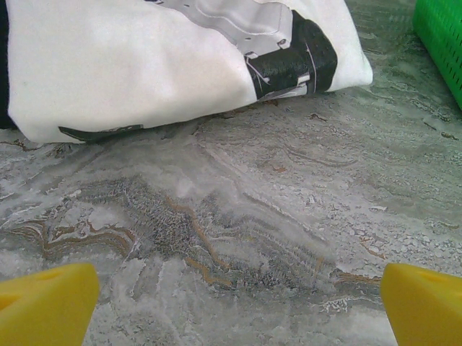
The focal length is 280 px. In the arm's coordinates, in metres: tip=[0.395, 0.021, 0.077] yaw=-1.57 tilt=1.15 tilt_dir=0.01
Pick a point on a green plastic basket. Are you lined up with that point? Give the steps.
Green plastic basket: pixel (437, 21)
Going straight down, the gripper lands at: (240, 322)
Gap right in the image ~ 0.175 m
Gap up in the image ~ 0.231 m
Image right, in the arm's axes = (cos(yaw), sin(yaw)) = (cos(-1.57), sin(-1.57)) = (0.001, -1.000)
Image up, in the arm's axes = (-sin(yaw), cos(yaw)) = (1.000, 0.001)
Move = gap right * image right + gap up * image up = 0.175 * (0.001, -1.000) + 0.231 * (1.000, 0.001) = (0.231, -0.175) m
New position = tip + move = (0.395, 0.021) + (0.231, -0.175) = (0.626, -0.154) m
Length of the move = sqrt(0.231**2 + (-0.175)**2) = 0.290 m
Lined up (within 0.02 m)? 0.290 >= 0.02, so no
